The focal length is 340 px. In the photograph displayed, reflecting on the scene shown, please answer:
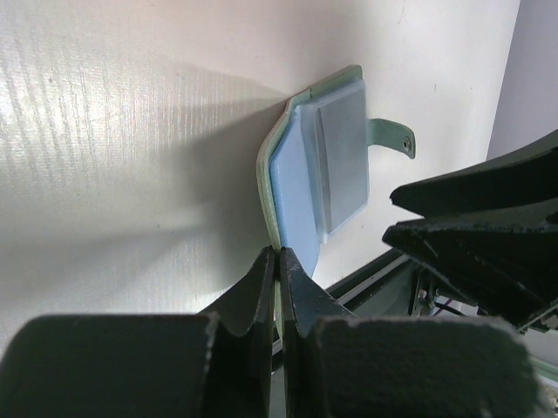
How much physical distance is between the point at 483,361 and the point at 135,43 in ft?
0.445

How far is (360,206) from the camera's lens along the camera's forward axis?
0.870 feet

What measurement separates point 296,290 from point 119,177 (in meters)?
0.081

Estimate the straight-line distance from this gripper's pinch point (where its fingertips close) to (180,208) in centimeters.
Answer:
4.8

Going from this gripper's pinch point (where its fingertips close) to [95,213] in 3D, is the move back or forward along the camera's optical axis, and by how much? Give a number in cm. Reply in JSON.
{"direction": "back", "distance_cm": 2.6}

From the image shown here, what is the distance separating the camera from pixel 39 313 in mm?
117

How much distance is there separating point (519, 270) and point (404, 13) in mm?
218

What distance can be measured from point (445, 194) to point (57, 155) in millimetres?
201

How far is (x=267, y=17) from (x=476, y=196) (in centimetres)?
15.4

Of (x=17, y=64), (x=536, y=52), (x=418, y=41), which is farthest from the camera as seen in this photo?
(x=536, y=52)

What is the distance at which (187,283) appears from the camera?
163 millimetres

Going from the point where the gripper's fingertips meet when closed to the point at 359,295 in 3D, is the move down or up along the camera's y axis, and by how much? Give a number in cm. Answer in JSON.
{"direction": "down", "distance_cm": 6.2}

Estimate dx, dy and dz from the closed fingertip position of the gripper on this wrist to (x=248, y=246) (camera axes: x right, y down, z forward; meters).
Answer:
(-0.018, 0.001, 0.041)

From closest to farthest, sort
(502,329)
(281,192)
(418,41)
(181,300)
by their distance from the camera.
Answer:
(502,329) < (281,192) < (181,300) < (418,41)

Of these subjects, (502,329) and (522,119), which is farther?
(522,119)

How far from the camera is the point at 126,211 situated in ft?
0.434

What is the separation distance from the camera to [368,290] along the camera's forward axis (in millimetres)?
344

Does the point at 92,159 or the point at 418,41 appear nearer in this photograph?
the point at 92,159

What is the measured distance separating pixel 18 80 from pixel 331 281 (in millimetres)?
234

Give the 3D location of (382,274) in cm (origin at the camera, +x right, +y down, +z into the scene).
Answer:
(10.9, 6.6, 37.2)

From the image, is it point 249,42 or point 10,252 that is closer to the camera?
point 10,252

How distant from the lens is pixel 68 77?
0.351 ft

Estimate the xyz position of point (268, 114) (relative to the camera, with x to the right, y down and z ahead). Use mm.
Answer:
(-8, -52, 179)

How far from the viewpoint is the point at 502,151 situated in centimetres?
69.0

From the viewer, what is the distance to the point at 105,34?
11.2cm

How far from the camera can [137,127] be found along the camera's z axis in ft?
0.418

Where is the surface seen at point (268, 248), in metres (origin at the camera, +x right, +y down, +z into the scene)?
(-0.006, 0.014, 0.140)
